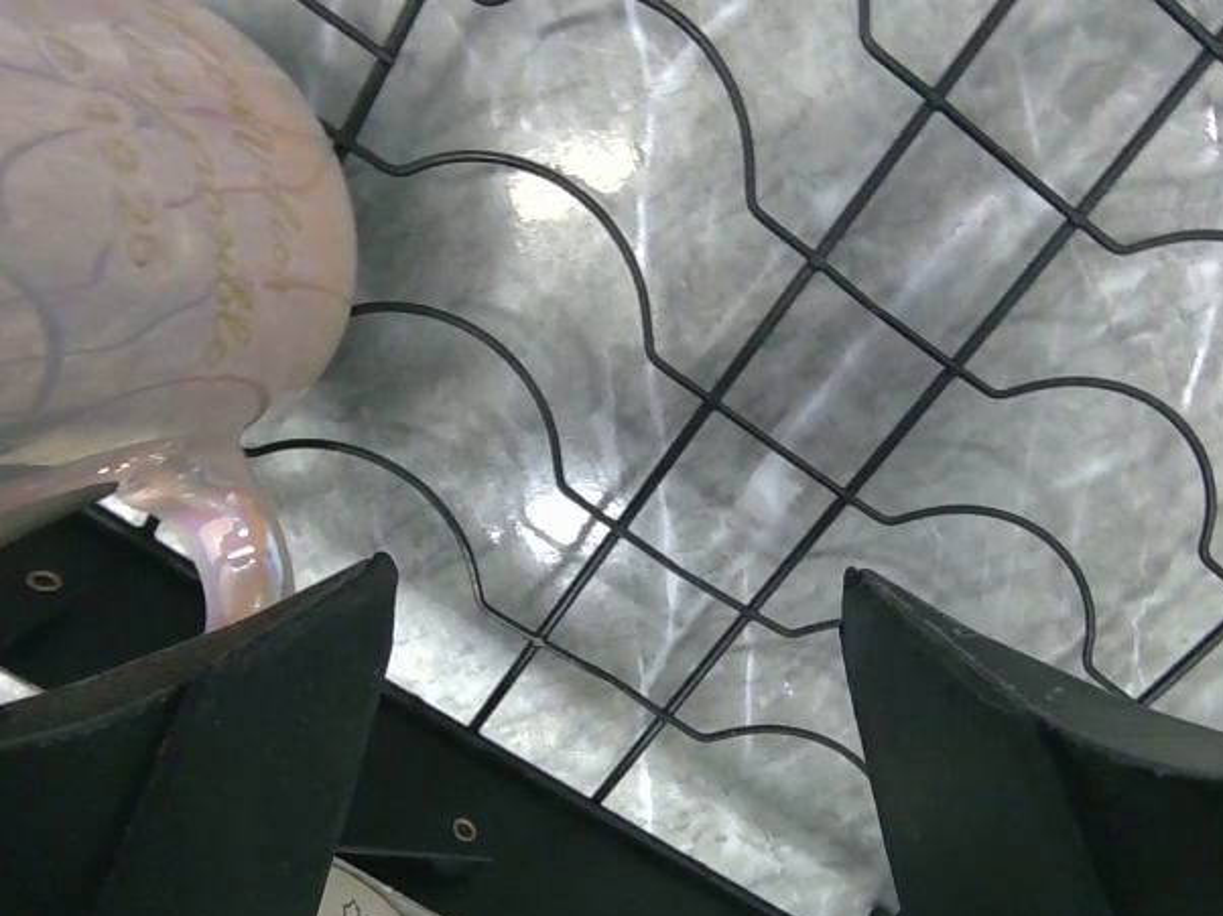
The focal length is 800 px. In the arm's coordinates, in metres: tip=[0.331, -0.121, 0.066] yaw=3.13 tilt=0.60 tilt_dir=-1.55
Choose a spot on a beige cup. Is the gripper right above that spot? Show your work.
Beige cup: pixel (177, 238)
Spot straight below the gripper: (631, 500)
Error right in the picture: about -0.058 m
Error up in the picture: about 0.061 m
Picture right, in the arm's axes = (cos(yaw), sin(yaw)) = (cos(3.13), sin(3.13)) = (-1.000, 0.012)
Picture up, in the arm's axes = (-sin(yaw), cos(yaw)) = (-0.012, -1.000)
Move = error right * picture right + error up * picture up = -0.058 * (-1.000, 0.012) + 0.061 * (-0.012, -1.000) = (0.057, -0.062) m
New position = tip + move = (0.331, -0.121) + (0.057, -0.062) = (0.388, -0.183) m
Distance to move = sqrt(0.057^2 + (-0.062)^2) = 0.084 m
Lined up (within 0.02 m)? 0.084 >= 0.02, so no
